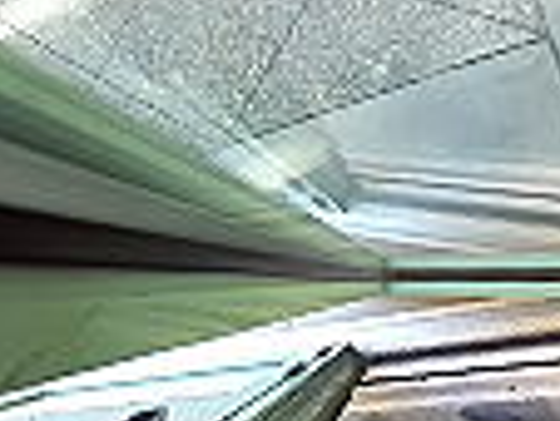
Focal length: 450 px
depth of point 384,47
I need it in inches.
That's 43.8in.
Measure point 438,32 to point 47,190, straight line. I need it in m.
I get 1.087m.
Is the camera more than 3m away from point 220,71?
no
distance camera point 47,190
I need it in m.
The depth is 0.146m.
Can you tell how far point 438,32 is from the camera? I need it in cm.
That's 105.7cm.
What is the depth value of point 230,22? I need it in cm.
I'd estimate 131.6cm.
